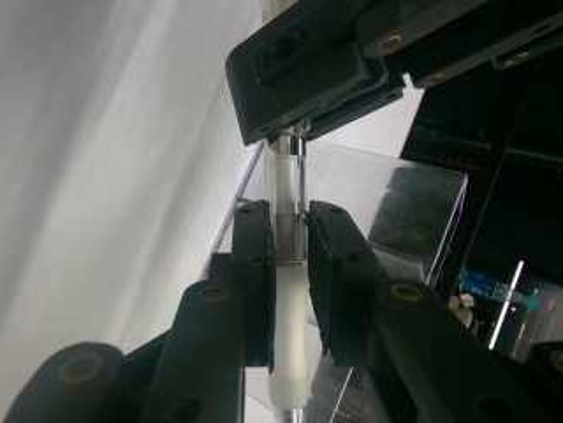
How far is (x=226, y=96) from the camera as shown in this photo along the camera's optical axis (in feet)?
0.558

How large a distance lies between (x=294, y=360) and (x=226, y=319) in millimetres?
40

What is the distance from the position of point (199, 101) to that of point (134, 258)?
0.230 feet

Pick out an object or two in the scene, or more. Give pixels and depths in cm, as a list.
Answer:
- cap (287, 353): 9.4 cm

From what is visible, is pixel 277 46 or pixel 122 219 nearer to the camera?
pixel 277 46

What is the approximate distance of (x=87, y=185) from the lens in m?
0.123

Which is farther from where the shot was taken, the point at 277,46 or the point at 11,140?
the point at 11,140

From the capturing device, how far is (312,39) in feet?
0.228

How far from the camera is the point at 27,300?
0.116 m

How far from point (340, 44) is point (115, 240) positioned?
0.109 m

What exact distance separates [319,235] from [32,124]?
0.282ft

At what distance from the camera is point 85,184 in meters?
0.122

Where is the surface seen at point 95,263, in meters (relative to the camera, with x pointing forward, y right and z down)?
(0.135, -0.068, 0.019)

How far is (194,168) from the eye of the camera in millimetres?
167

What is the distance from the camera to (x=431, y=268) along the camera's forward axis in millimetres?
159

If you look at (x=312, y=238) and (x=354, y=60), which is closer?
(x=354, y=60)

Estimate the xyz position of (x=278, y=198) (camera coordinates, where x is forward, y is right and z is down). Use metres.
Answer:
(0.092, -0.001, -0.003)

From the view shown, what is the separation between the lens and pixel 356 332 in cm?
7.7
